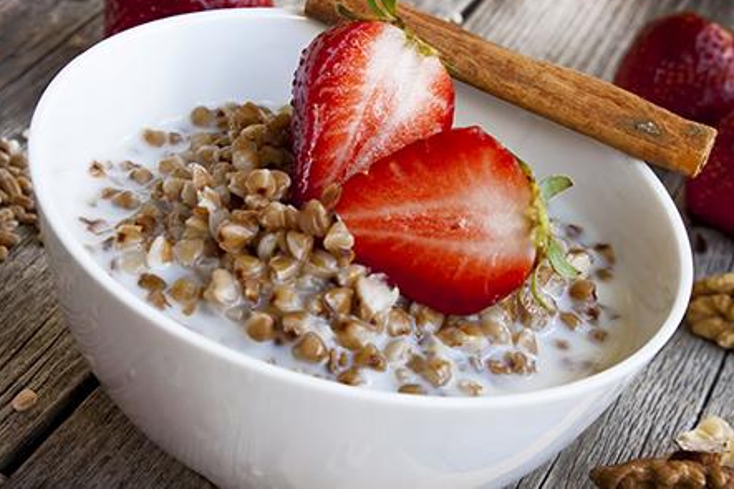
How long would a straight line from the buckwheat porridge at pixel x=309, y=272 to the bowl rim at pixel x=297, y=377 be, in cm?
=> 3.8
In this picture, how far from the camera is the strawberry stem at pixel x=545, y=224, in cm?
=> 41.7
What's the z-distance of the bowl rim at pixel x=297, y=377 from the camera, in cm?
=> 37.6
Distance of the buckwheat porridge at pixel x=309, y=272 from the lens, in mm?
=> 409
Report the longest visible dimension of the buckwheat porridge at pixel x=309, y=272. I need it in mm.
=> 109
